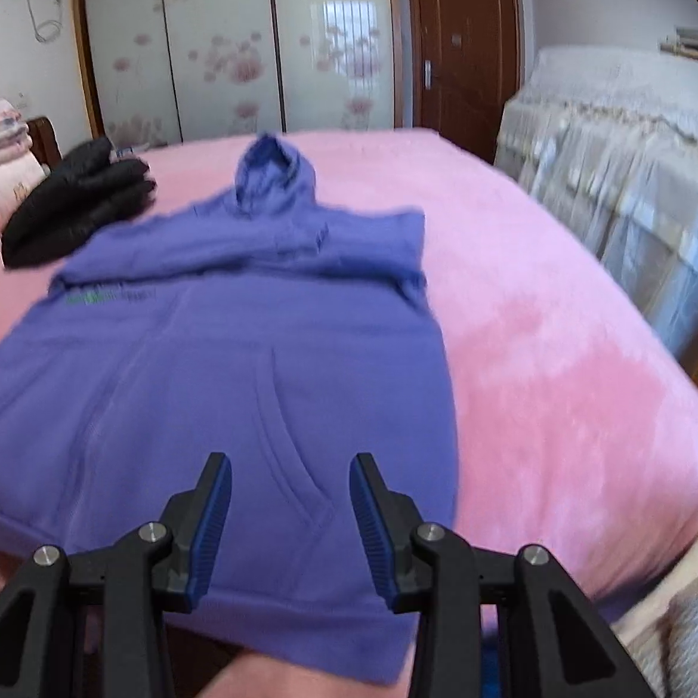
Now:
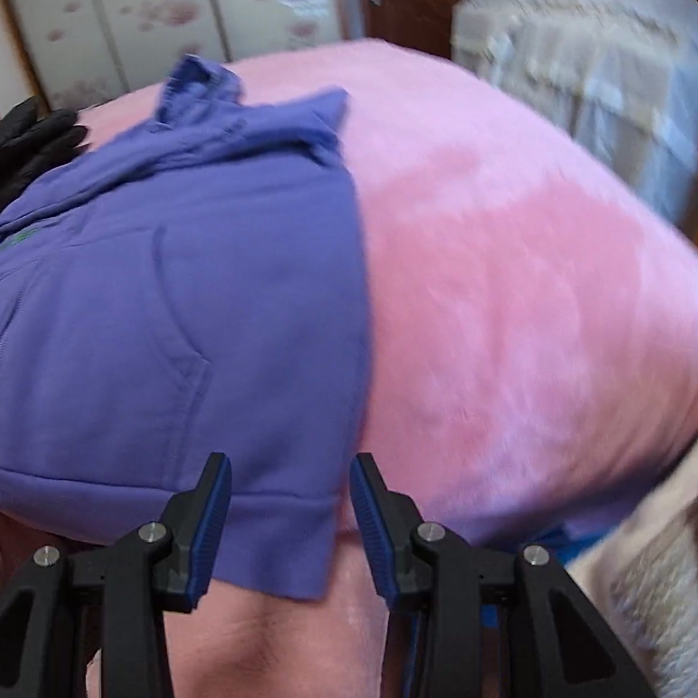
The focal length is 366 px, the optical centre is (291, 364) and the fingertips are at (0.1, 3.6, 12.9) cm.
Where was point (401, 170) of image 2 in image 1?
[477, 322]
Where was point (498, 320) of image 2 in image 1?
[547, 483]
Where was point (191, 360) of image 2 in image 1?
[316, 499]
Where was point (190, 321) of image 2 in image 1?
[315, 463]
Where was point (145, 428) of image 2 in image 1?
[270, 550]
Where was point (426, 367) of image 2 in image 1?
[493, 519]
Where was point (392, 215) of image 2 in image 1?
[471, 375]
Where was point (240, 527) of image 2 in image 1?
[344, 632]
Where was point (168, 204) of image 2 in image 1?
[268, 318]
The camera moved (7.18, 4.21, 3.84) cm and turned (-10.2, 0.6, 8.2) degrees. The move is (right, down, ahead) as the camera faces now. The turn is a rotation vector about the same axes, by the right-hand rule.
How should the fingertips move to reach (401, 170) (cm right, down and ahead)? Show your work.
In image 1: (477, 322)
Lens distortion: too large to triangulate
Estimated depth ≈ 25.9 cm
Right of the camera ≈ 9.0 cm
Down from the camera ≈ -15.9 cm
From the fingertips = (right, down, depth) - fingertips = (9.0, -15.9, 25.9) - (0.1, 3.6, 12.9) = (8.9, -19.5, 13.0) cm
Between the fingers? no
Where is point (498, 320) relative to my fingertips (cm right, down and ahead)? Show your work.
In image 1: (547, 483)
Lens distortion: too large to triangulate
Estimated depth ≈ 16.7 cm
Right of the camera ≈ 10.7 cm
Down from the camera ≈ -2.3 cm
From the fingertips = (right, down, depth) - fingertips = (10.7, -2.3, 16.7) - (0.1, 3.6, 12.9) = (10.6, -5.9, 3.8) cm
Between the fingers? no
